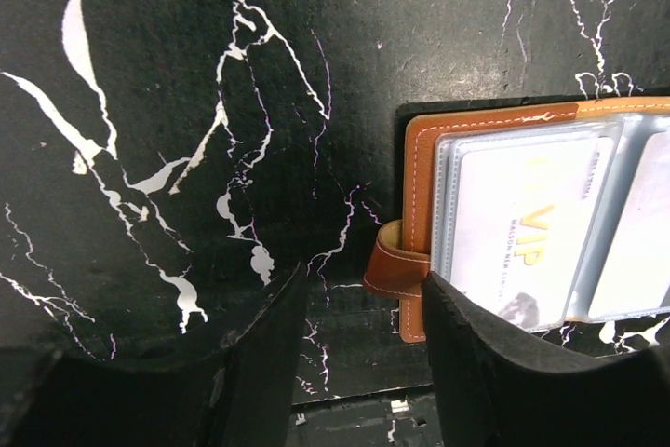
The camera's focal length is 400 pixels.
Based on this wrist cam shot, is the white VIP card at (521, 200) left of where the TCP is now? Reply YES or NO. Answer: NO.
Depth reading at the white VIP card at (521, 200) (cm)? Answer: The range from the camera to the white VIP card at (521, 200) is 13.9 centimeters.
